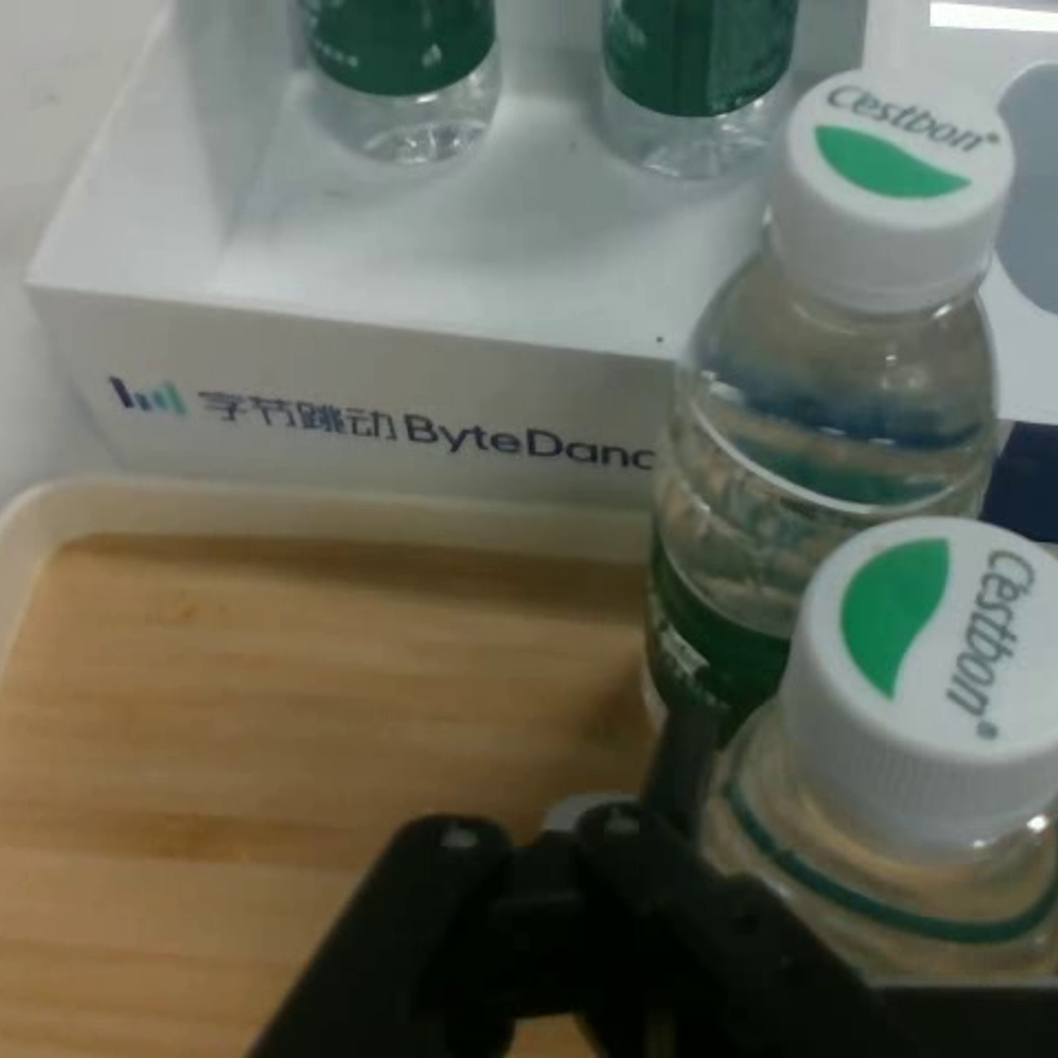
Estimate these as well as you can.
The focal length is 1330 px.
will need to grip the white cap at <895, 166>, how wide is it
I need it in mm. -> Roughly 31 mm
